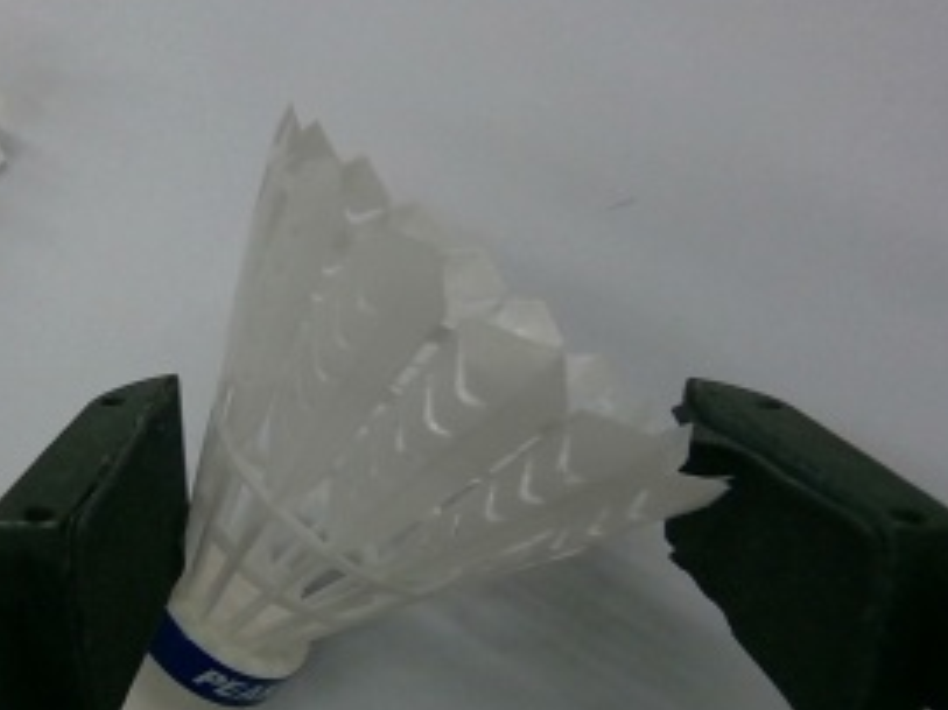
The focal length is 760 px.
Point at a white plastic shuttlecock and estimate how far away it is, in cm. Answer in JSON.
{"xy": [432, 452], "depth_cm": 7.2}
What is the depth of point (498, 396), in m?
0.07
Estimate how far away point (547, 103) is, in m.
0.17
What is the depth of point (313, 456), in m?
0.08
